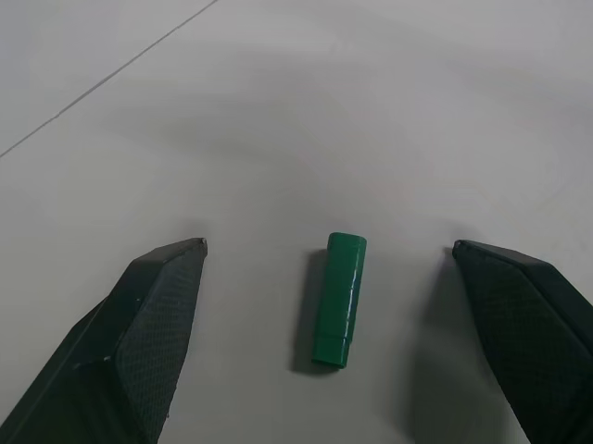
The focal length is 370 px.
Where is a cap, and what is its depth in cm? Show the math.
Pixel: (340, 297)
Opposite edges: (328, 364), (348, 234)
Apparent size = √((348 - 328)² + (364 - 234)²) = 132 px
Actual size ≈ 3.2 cm
Distance = focal length · actual size / apparent size = 370 · 3.2 / 132 = 9.0 cm
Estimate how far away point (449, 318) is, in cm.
9.2
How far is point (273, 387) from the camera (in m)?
0.085
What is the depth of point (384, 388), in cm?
8.4
